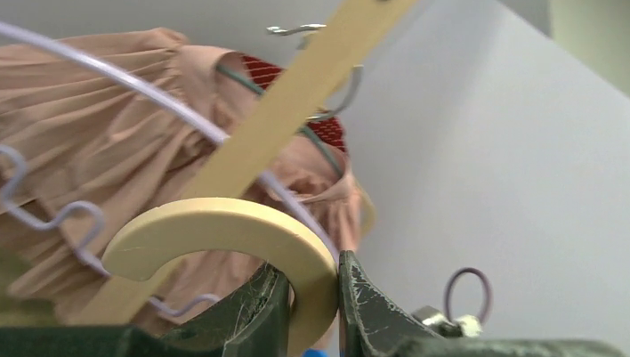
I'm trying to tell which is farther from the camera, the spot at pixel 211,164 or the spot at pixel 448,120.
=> The spot at pixel 448,120.
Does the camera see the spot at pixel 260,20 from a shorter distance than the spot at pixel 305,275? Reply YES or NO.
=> NO.
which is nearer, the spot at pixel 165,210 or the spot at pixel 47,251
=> The spot at pixel 165,210.
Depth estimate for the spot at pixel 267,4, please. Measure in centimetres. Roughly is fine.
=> About 70 centimeters.
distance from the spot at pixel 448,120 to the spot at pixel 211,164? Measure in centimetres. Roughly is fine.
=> About 83 centimeters.
